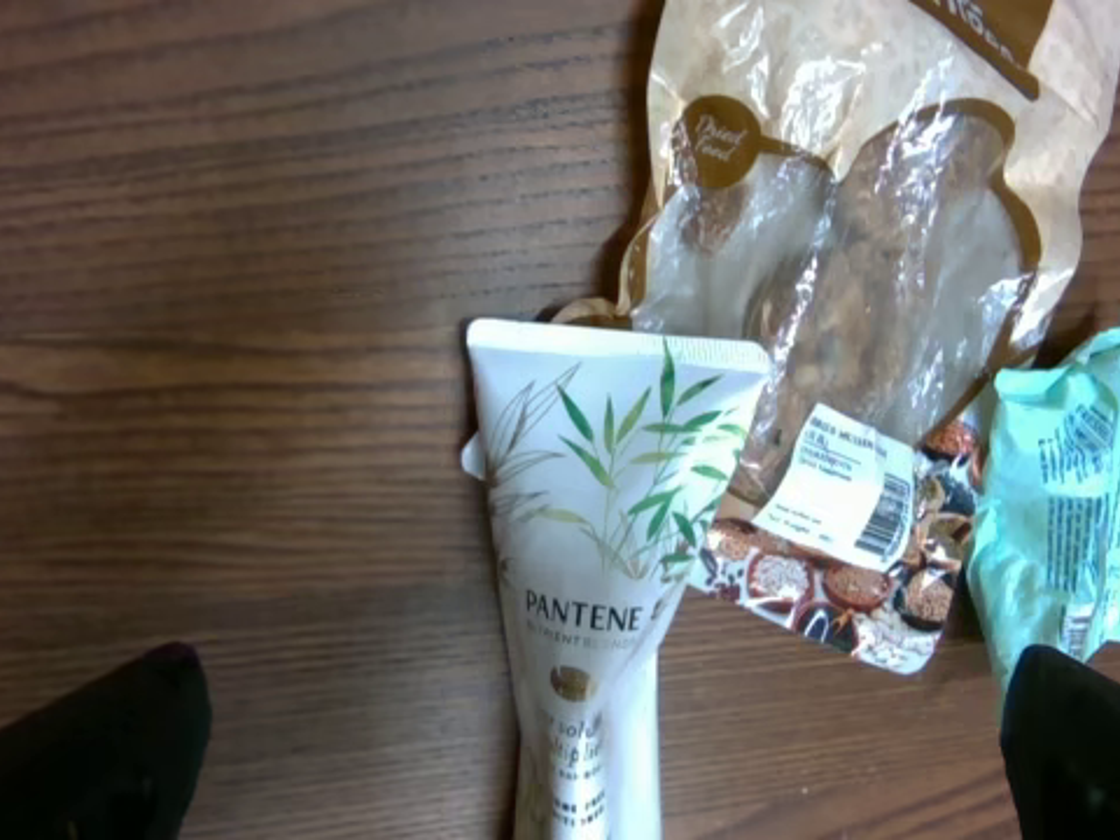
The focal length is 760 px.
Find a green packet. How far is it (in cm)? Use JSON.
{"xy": [1065, 568], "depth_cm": 24.1}
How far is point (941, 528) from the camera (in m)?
0.231
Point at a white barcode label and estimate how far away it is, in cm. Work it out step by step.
Position in the image: (836, 509)
Opposite edges: (820, 550), (876, 431)
Size in the image = sqrt((876 - 820)^2 + (550 - 431)^2) = 132 px
Actual size ≈ 3.8 cm
Depth = focal length * actual size / size in the image = 760 * 3.8 / 132 = 21.9 cm
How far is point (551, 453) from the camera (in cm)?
19.6
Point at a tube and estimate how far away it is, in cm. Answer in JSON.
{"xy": [614, 409], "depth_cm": 19.7}
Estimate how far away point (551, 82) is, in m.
0.209
